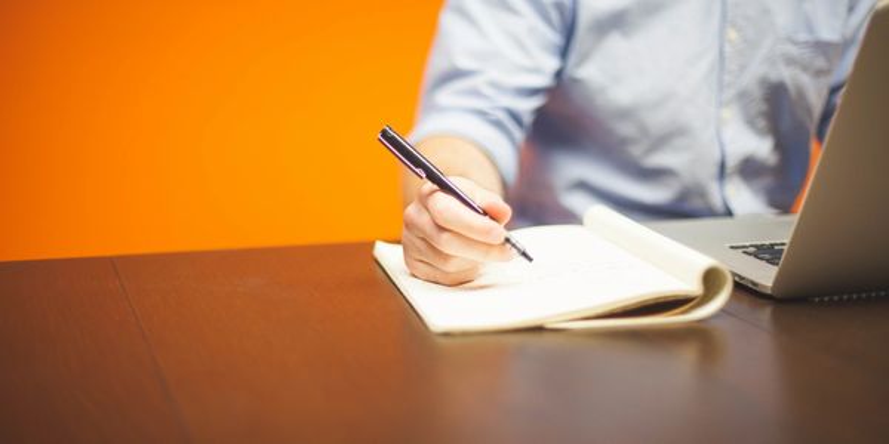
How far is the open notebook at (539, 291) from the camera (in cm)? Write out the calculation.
Edges: (388, 278), (718, 262)
Physical span ≈ 24.0 cm
Span in the image = √((718 - 388)² + (278 - 262)²) = 330 px
Focal length ≈ 860 px
Distance from the camera = focal length × physical span / span in the image = 860 × 24.0 / 330 = 62.5 cm
